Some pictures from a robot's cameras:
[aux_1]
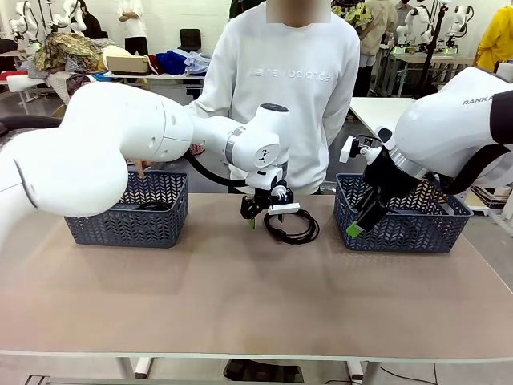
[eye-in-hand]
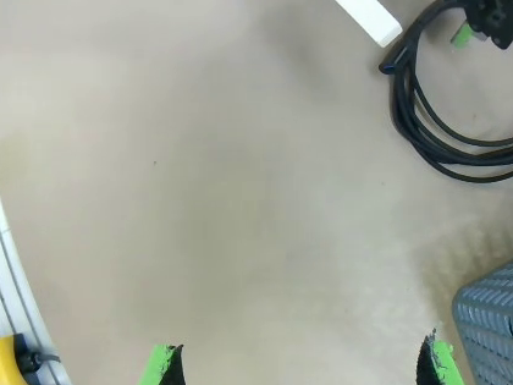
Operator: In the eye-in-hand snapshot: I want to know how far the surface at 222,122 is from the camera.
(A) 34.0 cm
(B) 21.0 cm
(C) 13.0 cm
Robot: A
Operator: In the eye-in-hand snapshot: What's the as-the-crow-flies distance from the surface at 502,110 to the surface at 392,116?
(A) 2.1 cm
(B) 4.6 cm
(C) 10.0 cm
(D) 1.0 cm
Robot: C
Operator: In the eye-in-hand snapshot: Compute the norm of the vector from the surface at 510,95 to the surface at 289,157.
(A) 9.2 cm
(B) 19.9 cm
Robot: B
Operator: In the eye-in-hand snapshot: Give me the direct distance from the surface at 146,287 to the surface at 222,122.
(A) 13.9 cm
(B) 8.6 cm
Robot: A
